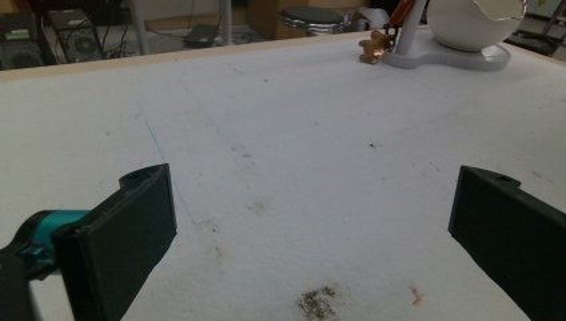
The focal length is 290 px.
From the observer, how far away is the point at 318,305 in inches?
6.03

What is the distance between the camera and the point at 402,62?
0.417 m

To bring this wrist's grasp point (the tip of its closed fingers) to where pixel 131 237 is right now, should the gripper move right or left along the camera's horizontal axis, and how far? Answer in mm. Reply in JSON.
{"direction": "left", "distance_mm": 47}

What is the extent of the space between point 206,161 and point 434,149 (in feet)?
0.685

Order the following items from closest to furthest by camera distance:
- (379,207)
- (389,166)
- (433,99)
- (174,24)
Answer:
(379,207)
(389,166)
(433,99)
(174,24)

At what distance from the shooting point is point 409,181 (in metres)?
0.235

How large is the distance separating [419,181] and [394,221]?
54 mm

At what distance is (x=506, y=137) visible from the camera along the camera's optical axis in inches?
11.85

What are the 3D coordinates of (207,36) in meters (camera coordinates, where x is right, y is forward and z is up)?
(-0.547, 2.086, 0.892)

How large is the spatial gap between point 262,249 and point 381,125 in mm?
188

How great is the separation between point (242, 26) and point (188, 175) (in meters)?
2.580

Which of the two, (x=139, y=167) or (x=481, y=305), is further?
(x=139, y=167)

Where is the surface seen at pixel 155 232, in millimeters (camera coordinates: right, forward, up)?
(-36, 82, -20)

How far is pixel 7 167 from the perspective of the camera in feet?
0.683

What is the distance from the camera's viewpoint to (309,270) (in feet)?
0.552

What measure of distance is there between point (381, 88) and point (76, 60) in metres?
1.549

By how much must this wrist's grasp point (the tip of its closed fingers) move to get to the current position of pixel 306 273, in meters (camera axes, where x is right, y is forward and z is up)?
(0.004, 0.053, -0.058)

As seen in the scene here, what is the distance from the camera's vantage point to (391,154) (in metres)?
0.259

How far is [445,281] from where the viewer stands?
6.70 inches

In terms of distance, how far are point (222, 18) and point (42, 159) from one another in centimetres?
199.1

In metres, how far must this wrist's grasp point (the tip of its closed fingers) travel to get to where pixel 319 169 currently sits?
0.125

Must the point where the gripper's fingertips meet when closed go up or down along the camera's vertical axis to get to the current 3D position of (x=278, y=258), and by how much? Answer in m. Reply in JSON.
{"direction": "down", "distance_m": 0.051}

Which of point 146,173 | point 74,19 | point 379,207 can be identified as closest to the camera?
point 146,173

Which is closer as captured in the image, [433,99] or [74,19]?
[433,99]

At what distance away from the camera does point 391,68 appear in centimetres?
41.6

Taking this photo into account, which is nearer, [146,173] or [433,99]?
[146,173]

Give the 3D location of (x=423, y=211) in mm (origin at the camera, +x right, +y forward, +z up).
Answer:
(103, 211, -37)
